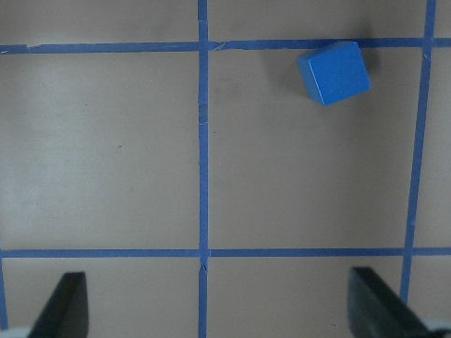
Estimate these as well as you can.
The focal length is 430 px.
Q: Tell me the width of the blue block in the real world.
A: 2.2 inches
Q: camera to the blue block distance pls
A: 16.0 inches
